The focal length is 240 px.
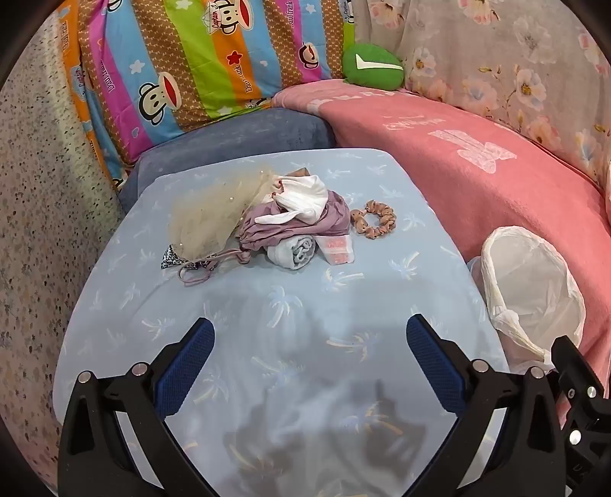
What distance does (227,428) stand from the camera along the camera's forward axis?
168mm

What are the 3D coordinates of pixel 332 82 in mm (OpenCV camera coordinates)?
(112, -888, 1014)

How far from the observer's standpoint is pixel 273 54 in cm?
78.6

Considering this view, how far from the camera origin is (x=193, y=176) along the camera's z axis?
1.731 ft

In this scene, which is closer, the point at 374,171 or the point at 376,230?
the point at 376,230

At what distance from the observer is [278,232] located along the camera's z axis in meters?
0.27

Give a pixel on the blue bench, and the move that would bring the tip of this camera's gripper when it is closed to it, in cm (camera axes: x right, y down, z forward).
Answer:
(382, 291), offset (8.6, 1.4, 13.9)

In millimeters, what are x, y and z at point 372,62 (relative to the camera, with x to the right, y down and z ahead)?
(332, -1016, 943)

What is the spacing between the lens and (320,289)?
0.911ft

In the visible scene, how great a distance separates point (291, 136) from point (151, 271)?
641 mm

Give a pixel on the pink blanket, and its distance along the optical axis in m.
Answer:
(477, 172), 0.391 m

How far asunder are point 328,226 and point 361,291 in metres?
0.09

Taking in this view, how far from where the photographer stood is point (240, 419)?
0.577ft

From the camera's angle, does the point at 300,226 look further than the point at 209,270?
No

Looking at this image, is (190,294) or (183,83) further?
(183,83)

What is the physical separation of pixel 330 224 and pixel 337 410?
8.40 inches

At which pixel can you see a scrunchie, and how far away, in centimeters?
[374,224], 35.2 centimeters

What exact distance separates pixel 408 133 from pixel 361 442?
631 millimetres

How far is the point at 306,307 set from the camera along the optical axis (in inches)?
10.31

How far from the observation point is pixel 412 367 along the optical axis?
0.20 metres
